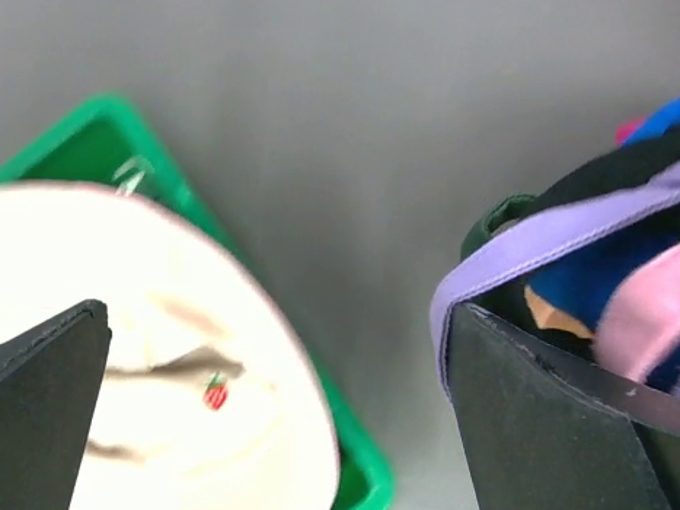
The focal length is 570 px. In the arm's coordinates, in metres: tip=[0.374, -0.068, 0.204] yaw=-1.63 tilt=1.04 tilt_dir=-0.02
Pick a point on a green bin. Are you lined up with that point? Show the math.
Green bin: pixel (104, 143)
Going straight down, the gripper lands at: (300, 323)
Error right in the picture ≈ -0.102 m
Error up in the picture ≈ 0.094 m
Picture right, in the arm's axes = (cos(yaw), sin(yaw)) = (cos(-1.63), sin(-1.63)) = (-0.059, -0.998)
Picture up, in the arm's axes = (-sin(yaw), cos(yaw)) = (0.998, -0.059)
Move = error right · picture right + error up · picture up = -0.102 · (-0.059, -0.998) + 0.094 · (0.998, -0.059) = (0.100, 0.096) m
New position = tip + move = (0.374, -0.068) + (0.100, 0.096) = (0.474, 0.028) m
Length of the move = √(0.100² + 0.096²) = 0.139 m
Lined up (within 0.02 m)? 0.139 ≥ 0.02, so no
